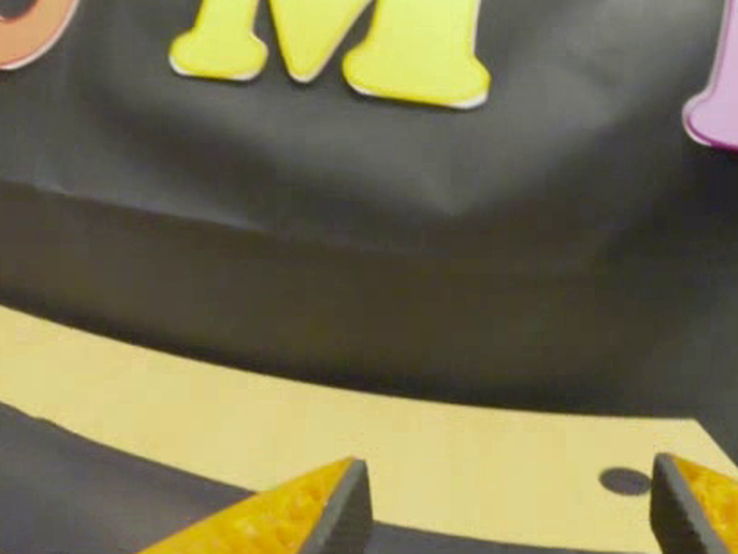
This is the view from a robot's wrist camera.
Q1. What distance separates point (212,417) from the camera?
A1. It's roughly 608 mm from the lens.

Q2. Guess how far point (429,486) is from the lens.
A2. Around 507 mm.

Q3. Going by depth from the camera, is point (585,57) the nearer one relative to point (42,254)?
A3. Yes.

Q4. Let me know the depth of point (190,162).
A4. 659 mm from the camera.

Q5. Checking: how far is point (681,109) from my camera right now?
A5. The camera is 556 mm from point (681,109).

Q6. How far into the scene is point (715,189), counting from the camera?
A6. It's 582 mm away.

